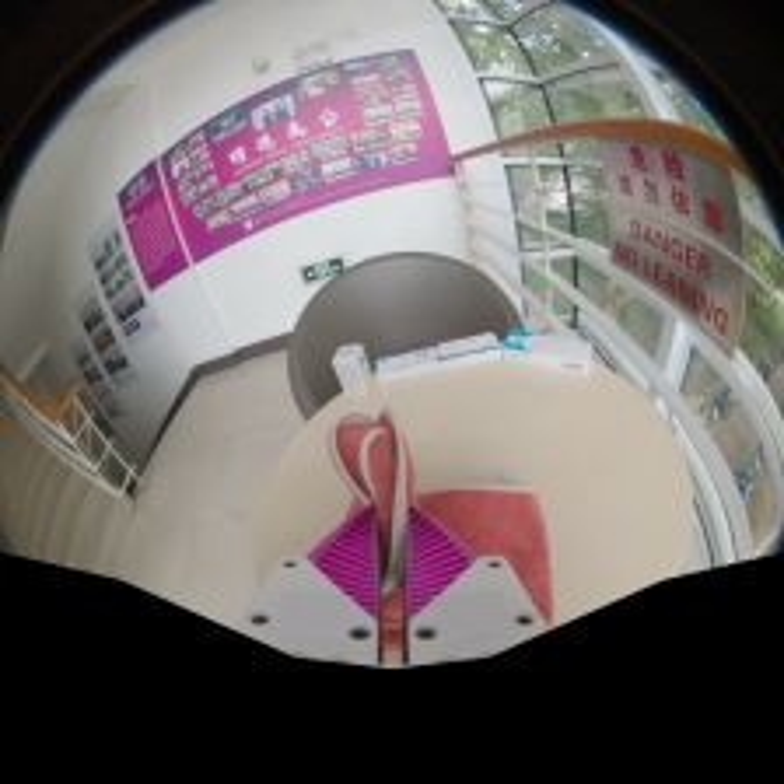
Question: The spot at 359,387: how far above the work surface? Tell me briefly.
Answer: The spot at 359,387 is 0.6 inches above the work surface.

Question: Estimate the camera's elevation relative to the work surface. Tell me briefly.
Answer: The lens's height over the work surface is 12.2 inches.

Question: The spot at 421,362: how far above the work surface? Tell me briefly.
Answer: Measured up from the work surface, the spot at 421,362 is at 0.8 inches.

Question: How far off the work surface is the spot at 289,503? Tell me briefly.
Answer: Relative to the work surface, the height of the spot at 289,503 is 0.0 inches.

